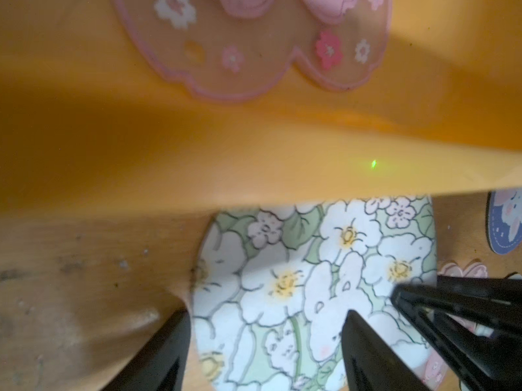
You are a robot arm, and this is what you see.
What lateral offset separates the pink blossom coaster at pixel (226, 47) from the gripper's fingertips in centimetres?

left 1.1 cm

How far apart are the fingertips and the purple coaster at pixel (516, 203) in centimetres?

32.9 cm

To get the tool pointing straight at the floral coaster at pixel (293, 265), which way do I go and by how much in centimetres?

right 1.9 cm, up 0.7 cm

Q: Based on the wrist camera image, which vertical direction must the end effector shift to point directly at the pink blossom coaster at pixel (226, 47)?

up

how far till the fingertips are even with the floral coaster at pixel (293, 265)
I need it in centimetres.

2.3 cm

